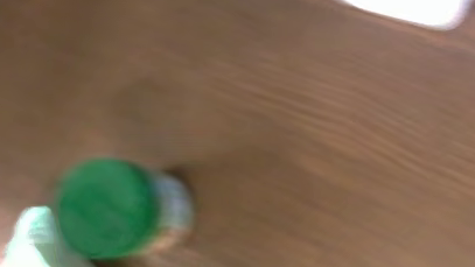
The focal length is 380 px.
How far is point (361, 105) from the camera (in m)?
0.304
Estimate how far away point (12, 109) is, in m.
0.368
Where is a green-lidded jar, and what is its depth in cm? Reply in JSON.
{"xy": [123, 204], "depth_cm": 24.2}
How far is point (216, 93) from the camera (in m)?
0.328
